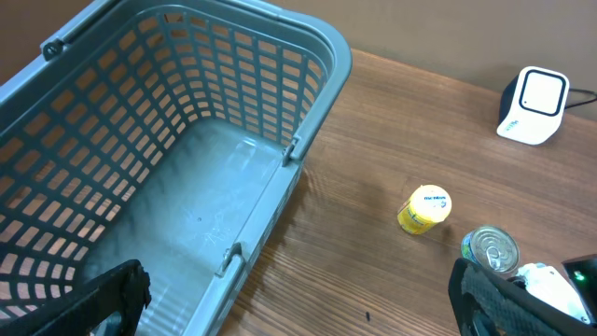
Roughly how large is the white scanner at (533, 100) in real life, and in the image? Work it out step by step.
Actual span ≈ 14.1 cm
Opposite edges: (524, 142), (541, 68)
Apparent span = √((541 − 524)² + (142 − 68)²) = 76 px
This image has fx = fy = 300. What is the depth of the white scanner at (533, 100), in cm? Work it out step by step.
Distance from the camera = focal length × actual span / apparent span = 300 × 14.1 / 76 = 55.7 cm
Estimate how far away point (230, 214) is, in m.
0.50
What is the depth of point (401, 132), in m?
0.61
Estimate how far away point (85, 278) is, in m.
0.44
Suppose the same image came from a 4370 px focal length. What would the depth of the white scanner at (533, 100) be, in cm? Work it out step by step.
Distance from the camera = focal length × actual span / apparent span = 4370 × 14.1 / 76 = 810.8 cm
